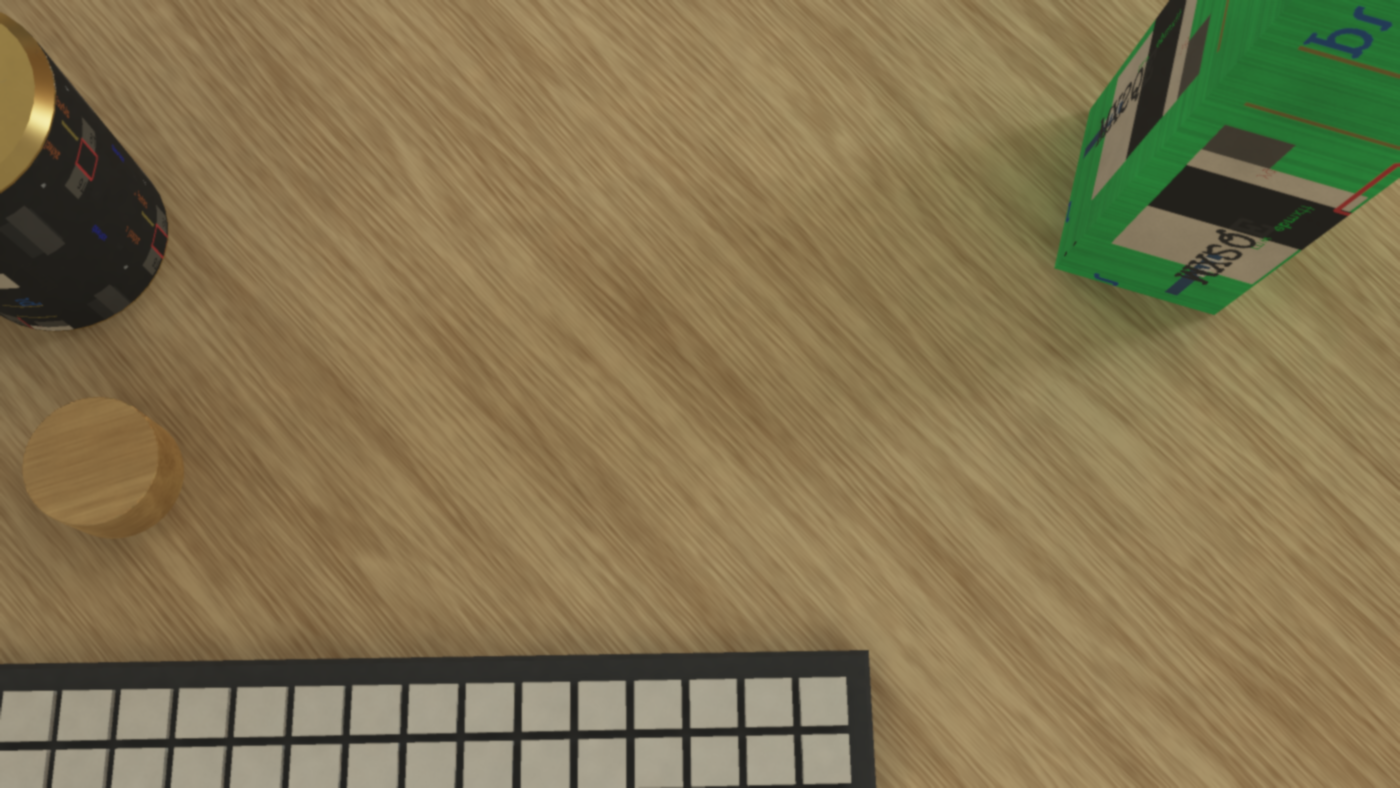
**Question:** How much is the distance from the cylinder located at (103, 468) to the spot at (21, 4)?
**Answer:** 20.8 centimeters

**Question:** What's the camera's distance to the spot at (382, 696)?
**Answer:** 43.1 centimeters

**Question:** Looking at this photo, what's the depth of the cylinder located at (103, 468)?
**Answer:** 43.6 centimeters

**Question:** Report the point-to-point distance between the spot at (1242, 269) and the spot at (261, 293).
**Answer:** 36.4 centimeters

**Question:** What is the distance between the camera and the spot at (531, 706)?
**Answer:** 43.3 centimeters

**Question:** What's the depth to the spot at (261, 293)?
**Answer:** 48.4 centimeters

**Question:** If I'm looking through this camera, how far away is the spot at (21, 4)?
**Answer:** 51.1 centimeters

